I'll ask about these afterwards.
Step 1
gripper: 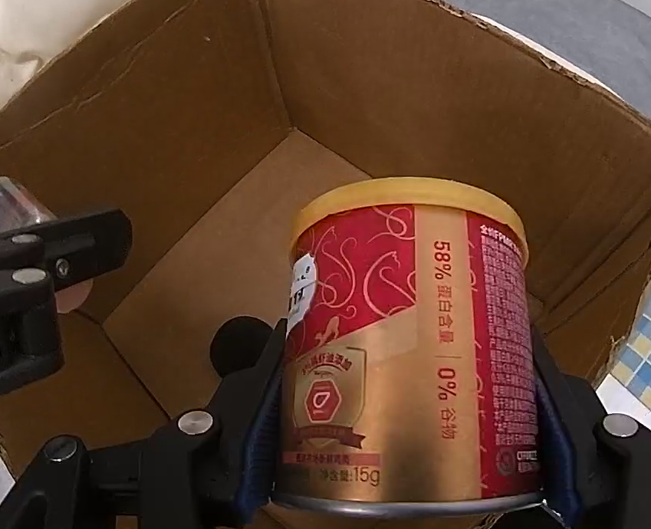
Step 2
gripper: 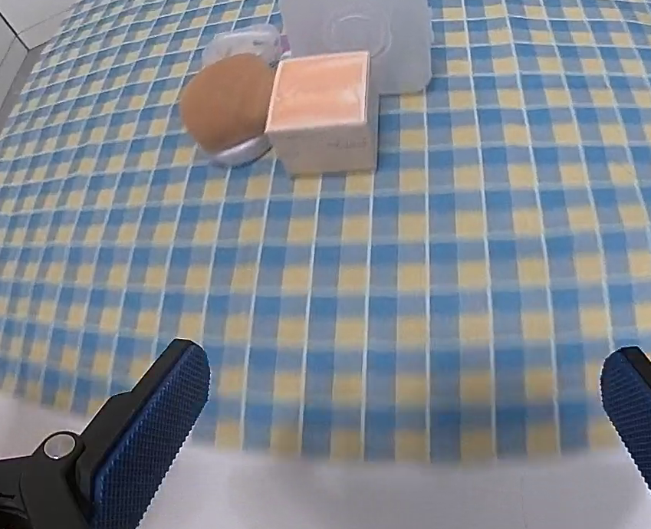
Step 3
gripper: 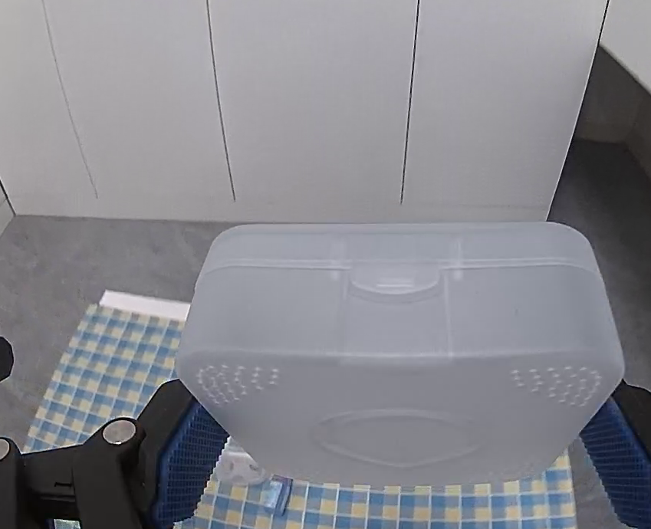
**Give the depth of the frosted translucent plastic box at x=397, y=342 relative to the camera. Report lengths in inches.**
2.7 inches.

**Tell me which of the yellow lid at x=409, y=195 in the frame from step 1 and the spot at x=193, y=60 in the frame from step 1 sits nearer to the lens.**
The yellow lid at x=409, y=195 in the frame from step 1.

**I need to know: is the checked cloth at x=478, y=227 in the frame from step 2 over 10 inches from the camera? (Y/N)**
N.

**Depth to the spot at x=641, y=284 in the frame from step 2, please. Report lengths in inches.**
7.3 inches.

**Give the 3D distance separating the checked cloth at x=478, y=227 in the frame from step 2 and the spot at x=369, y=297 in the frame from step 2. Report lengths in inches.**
2.4 inches.

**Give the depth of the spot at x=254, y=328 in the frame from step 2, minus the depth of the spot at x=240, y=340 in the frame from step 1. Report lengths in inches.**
-4.8 inches.

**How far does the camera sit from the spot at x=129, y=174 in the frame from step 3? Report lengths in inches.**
50.1 inches.

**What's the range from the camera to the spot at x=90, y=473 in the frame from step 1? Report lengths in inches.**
2.9 inches.

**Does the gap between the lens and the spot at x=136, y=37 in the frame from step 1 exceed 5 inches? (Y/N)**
Y.

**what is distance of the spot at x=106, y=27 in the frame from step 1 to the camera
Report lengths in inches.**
9.0 inches.

